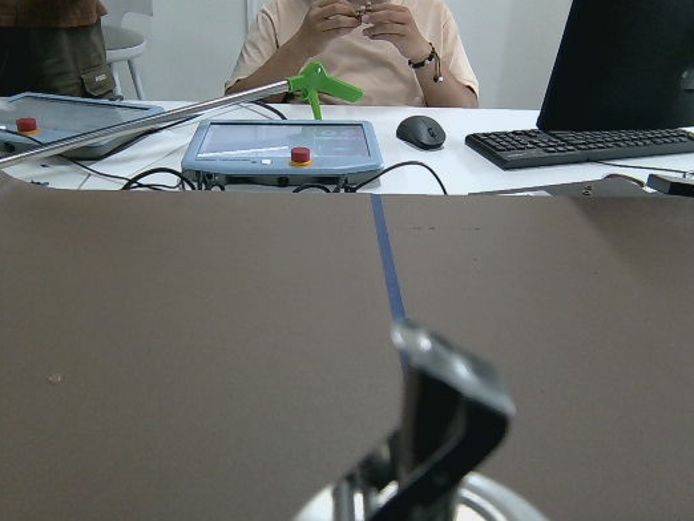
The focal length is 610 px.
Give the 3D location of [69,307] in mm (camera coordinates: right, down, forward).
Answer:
(-196, 33, 440)

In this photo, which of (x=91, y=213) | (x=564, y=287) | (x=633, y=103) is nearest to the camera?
(x=564, y=287)

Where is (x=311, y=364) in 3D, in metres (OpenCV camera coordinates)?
(-0.022, 0.067, 0.396)

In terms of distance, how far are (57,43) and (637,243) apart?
139.0 cm

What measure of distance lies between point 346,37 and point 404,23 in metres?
0.20

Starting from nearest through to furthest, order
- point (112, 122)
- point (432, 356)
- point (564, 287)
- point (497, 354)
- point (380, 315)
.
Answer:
point (432, 356), point (497, 354), point (380, 315), point (564, 287), point (112, 122)

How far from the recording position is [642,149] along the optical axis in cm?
107.4

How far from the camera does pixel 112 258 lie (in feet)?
1.64

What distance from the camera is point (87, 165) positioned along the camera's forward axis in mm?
937

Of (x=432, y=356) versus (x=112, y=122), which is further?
(x=112, y=122)

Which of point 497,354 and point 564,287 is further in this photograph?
point 564,287

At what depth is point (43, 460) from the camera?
0.32 metres

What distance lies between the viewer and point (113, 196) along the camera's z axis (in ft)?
1.98

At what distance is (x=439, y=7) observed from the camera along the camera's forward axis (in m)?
1.46

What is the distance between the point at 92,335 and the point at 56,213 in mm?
205

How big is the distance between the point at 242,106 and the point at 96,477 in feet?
3.05

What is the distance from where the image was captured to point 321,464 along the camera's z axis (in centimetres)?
32.6

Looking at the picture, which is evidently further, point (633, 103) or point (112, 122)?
point (112, 122)

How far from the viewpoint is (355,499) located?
0.16m

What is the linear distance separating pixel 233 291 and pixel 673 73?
59.9cm

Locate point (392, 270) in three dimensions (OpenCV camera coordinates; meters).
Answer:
(0.038, 0.008, 0.503)

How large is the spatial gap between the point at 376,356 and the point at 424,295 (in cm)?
8.6

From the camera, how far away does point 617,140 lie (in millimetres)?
1089
